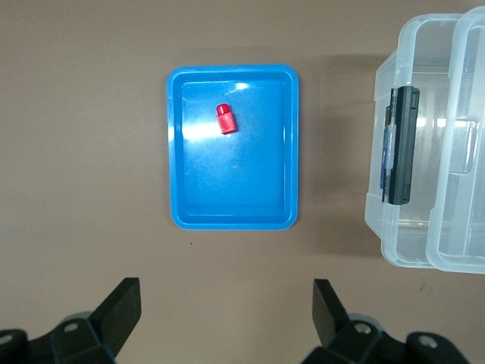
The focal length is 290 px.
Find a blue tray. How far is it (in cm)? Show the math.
Position in the image: (235, 180)
Endpoints: (232, 66), (232, 229)
Size in the image = 229 − 66 = 163 px
Physical size ≈ 33.1 cm
Depth = focal length × physical size / size in the image = 290 × 33.1 / 163 = 58.9 cm
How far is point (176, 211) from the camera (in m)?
0.623
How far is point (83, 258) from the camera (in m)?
0.670
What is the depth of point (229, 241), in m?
0.651
